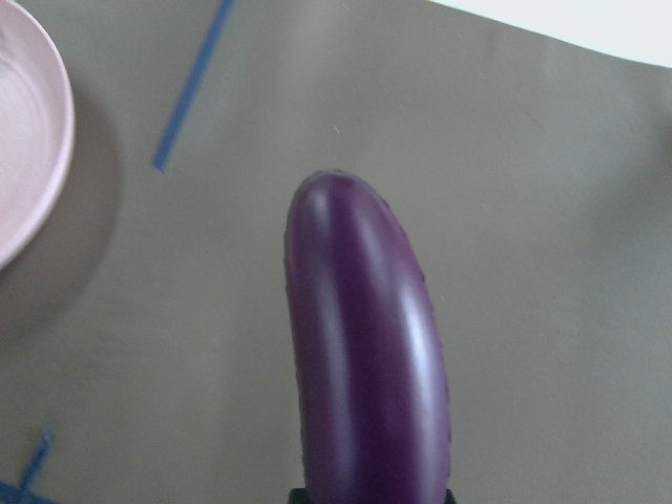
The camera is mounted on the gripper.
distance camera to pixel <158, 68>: 35.8 centimeters
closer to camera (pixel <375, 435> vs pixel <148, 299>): pixel <375, 435>
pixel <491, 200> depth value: 33.6 centimeters
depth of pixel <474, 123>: 35.2 centimeters
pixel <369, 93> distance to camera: 35.7 centimeters
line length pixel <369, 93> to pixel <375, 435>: 29.9 centimeters
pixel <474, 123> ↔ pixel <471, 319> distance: 14.3 centimeters
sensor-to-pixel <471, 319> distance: 31.2 centimeters
